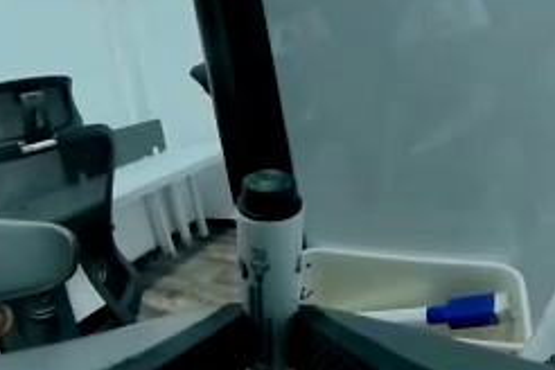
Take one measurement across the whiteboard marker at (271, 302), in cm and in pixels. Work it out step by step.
Actual span ≈ 1.6 cm
Edge pixels: (245, 304), (301, 301)
Apparent span = sqrt((301 - 245)^2 + (304 - 301)^2) = 56 px
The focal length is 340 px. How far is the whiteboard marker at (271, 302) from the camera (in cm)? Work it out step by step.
Depth = focal length * actual span / apparent span = 340 * 1.6 / 56 = 9.7 cm
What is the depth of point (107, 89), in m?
2.276
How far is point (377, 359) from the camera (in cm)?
6.9
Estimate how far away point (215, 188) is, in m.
2.613
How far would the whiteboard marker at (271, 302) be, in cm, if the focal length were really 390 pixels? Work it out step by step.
Depth = focal length * actual span / apparent span = 390 * 1.6 / 56 = 11.1 cm
